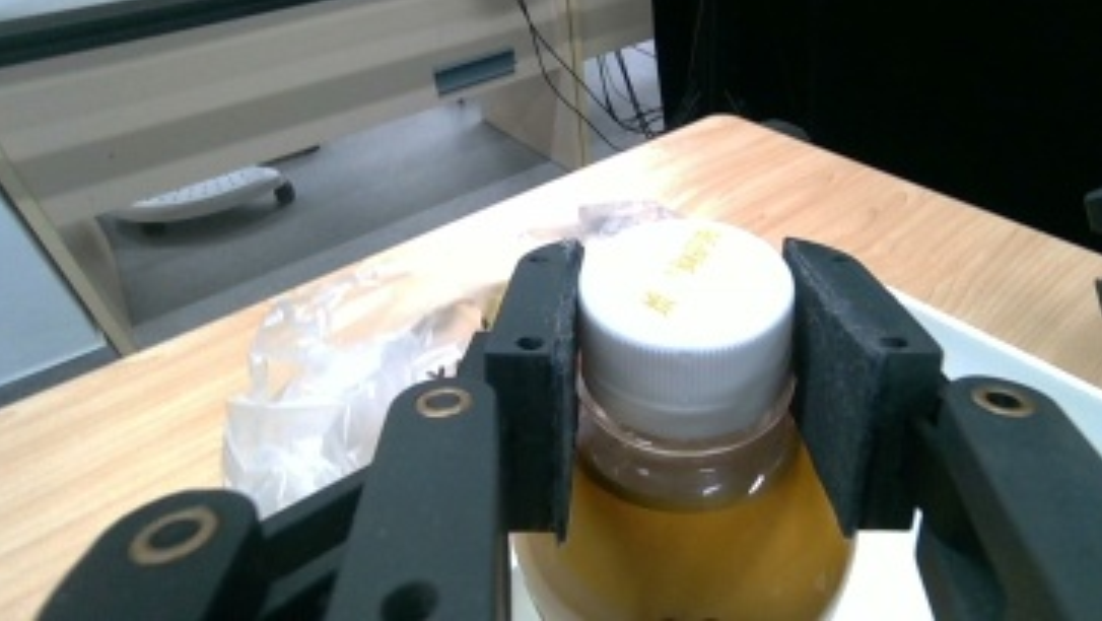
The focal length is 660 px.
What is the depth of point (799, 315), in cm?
9.2
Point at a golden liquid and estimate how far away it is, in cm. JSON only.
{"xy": [744, 561], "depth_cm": 8.4}
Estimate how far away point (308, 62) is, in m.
1.36
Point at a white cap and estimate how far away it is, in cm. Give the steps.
Pixel: (686, 281)
Edge pixels: (582, 328), (789, 328)
Apparent span = 789 - 582 = 207 px
Physical span ≈ 2.7 cm
Depth = focal length * physical span / apparent span = 660 * 2.7 / 207 = 8.6 cm
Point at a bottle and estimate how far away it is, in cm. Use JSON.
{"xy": [704, 531], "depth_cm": 8.4}
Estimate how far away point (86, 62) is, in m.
1.14
